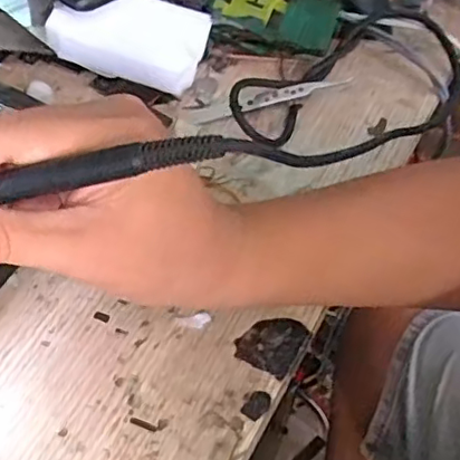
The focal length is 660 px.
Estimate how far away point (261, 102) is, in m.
0.414
